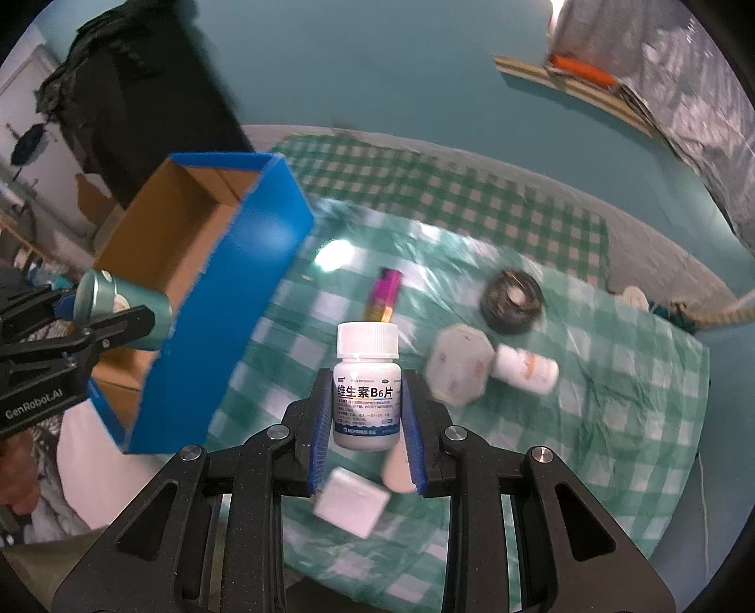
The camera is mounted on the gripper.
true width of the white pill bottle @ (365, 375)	2.5 cm
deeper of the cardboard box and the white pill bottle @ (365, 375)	the cardboard box
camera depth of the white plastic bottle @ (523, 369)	20.6 cm
